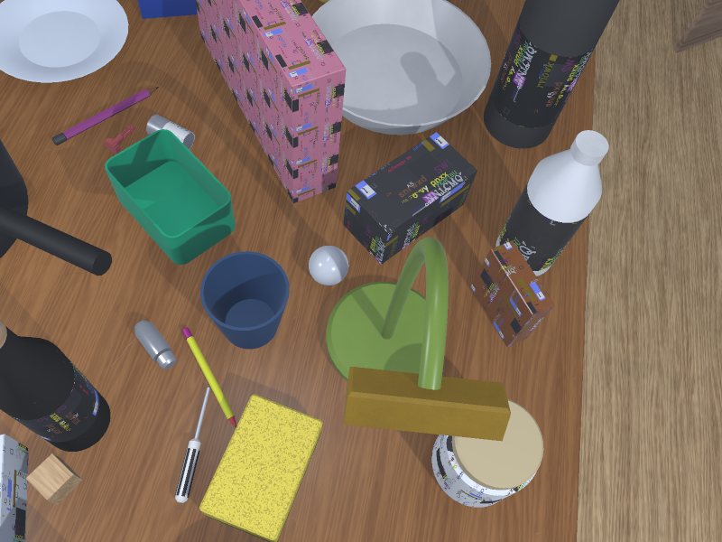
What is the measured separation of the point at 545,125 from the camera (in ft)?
2.600

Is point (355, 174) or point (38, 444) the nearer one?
point (38, 444)

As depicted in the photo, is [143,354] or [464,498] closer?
[464,498]

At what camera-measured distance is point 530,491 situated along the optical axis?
633 millimetres

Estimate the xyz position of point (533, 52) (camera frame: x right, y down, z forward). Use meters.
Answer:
(0.184, -0.233, 0.700)

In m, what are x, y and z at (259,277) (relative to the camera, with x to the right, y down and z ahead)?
(-0.103, 0.007, 0.663)

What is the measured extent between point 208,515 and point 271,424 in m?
0.095

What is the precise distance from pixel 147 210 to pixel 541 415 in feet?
1.574

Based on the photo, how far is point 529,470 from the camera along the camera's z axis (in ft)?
1.791

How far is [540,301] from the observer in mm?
630

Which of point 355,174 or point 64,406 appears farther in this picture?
point 355,174

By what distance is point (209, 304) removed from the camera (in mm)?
627

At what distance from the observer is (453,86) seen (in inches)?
33.86

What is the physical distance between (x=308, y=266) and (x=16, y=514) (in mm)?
358

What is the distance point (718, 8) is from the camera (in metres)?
1.901

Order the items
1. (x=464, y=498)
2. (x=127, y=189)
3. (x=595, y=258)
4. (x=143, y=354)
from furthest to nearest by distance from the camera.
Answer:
(x=595, y=258), (x=127, y=189), (x=143, y=354), (x=464, y=498)

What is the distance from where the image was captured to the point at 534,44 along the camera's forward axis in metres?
0.692

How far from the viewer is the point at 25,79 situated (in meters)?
0.788

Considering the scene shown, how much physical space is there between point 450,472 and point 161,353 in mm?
299

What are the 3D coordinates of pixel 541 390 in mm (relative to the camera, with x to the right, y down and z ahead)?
(187, 124, 681)

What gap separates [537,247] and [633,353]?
0.990 meters

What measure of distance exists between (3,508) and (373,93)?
605mm

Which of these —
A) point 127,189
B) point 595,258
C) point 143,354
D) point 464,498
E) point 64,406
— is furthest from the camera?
point 595,258
